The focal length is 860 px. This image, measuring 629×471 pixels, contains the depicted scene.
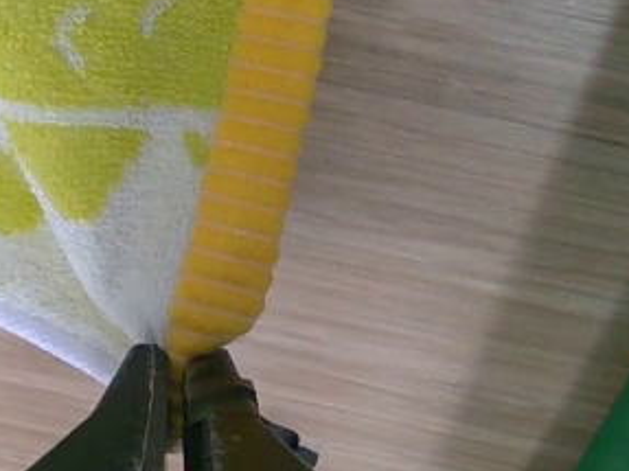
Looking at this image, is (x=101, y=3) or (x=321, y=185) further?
(x=321, y=185)

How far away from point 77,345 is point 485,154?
85 mm

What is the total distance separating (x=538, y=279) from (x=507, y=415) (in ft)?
0.135

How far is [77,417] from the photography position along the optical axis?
0.707 feet

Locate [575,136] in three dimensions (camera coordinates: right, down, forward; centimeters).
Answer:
(4.5, -1.7, 15.8)

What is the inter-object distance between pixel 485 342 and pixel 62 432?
11.1cm

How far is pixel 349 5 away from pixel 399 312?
0.226ft

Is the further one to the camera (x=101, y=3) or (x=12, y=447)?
(x=12, y=447)

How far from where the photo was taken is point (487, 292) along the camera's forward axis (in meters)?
0.181

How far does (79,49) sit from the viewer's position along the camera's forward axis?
135 millimetres

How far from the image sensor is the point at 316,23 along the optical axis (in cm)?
12.5

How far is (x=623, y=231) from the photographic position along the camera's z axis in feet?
0.557

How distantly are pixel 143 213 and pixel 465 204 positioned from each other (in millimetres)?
63

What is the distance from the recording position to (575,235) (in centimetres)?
17.1

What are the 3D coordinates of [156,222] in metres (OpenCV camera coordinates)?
(-0.026, -0.002, 0.141)

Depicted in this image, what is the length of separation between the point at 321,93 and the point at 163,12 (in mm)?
35

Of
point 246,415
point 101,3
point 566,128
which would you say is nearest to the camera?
point 246,415

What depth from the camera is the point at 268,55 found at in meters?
0.127

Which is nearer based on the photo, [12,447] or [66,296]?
[66,296]

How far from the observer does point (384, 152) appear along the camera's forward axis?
0.531ft

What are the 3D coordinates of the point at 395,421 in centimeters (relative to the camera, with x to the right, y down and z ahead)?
(1.9, 4.4, 20.7)

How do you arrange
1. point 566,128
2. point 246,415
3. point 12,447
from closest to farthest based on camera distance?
point 246,415, point 566,128, point 12,447

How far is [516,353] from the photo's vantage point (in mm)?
191
